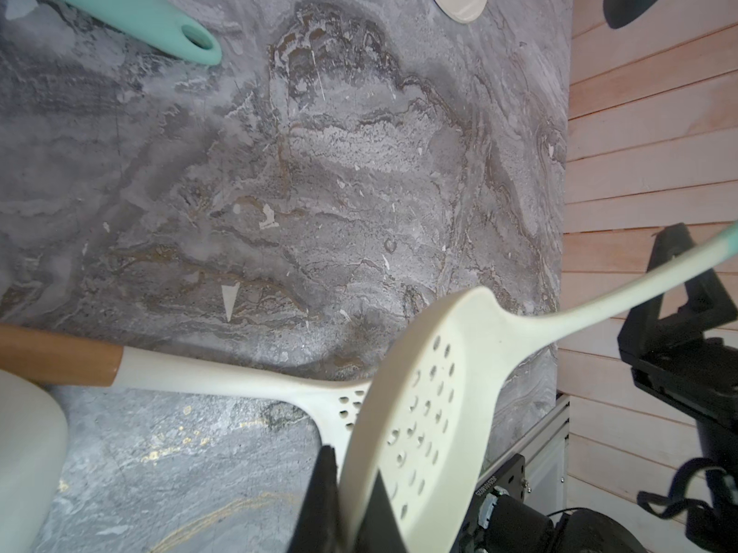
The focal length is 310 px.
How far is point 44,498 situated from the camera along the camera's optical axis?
0.370ft

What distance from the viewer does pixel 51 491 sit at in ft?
0.379

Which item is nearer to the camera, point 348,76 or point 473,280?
point 348,76

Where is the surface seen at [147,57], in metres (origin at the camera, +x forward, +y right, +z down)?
(0.135, -0.100, -0.092)

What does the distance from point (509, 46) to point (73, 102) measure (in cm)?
41.5

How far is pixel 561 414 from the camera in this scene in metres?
0.564

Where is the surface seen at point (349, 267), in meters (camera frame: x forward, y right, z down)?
(0.220, -0.015, -0.006)

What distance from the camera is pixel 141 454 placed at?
0.138m

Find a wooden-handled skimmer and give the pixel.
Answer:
(228, 373)

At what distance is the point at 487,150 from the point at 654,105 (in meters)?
0.348

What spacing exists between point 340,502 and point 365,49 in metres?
0.250

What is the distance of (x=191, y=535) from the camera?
155mm

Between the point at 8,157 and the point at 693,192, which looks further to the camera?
the point at 693,192

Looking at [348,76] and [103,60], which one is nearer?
[103,60]

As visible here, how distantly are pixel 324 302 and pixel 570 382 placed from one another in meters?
0.579

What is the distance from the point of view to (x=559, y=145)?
0.493 m

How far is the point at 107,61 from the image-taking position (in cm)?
12.6

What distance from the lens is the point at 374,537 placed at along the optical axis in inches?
2.37
